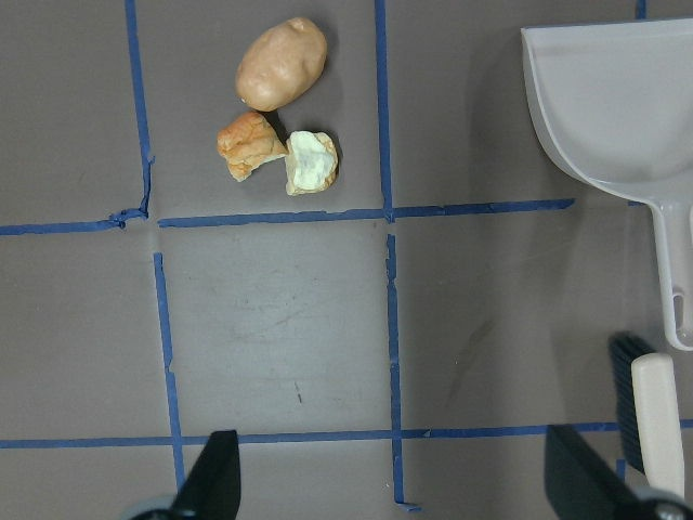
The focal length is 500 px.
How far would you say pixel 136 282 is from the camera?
520 mm

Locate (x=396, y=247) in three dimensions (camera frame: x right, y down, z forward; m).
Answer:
(0.048, -0.015, 0.507)

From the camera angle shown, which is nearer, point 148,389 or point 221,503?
point 221,503

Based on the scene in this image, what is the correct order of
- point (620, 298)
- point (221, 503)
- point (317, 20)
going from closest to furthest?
point (221, 503), point (317, 20), point (620, 298)

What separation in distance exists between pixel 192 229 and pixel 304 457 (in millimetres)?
273

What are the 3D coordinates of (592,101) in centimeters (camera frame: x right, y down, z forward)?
(23.1, -15.3, 47.7)

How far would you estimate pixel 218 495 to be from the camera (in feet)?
0.402

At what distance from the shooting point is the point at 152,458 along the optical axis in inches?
21.70

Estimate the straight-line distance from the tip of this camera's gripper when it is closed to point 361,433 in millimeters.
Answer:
401

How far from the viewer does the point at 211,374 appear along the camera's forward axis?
21.02 inches

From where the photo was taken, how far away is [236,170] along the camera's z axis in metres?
0.464

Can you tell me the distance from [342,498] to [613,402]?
30.7 cm

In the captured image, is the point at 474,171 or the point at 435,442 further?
the point at 435,442

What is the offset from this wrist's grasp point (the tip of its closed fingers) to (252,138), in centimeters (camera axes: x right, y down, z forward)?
(-10.0, -17.0, 29.6)

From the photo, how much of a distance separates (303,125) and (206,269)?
0.176 m

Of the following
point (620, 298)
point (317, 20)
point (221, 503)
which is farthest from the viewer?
point (620, 298)

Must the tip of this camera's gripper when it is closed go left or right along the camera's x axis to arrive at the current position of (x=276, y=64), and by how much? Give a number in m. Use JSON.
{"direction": "left", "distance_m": 0.074}

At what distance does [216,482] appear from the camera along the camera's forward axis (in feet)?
0.399

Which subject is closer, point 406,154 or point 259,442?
point 406,154

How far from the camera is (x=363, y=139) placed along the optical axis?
0.491 metres

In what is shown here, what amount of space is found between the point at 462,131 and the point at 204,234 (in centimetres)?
27.7

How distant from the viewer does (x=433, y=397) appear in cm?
53.1

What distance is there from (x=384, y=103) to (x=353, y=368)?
0.271 m

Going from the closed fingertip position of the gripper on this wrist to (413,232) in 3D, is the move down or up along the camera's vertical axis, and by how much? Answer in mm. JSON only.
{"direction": "up", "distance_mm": 87}

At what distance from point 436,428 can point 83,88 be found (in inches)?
19.59

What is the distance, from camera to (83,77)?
0.488 m

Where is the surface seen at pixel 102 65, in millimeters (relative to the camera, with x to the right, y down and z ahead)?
(-239, -190, 486)
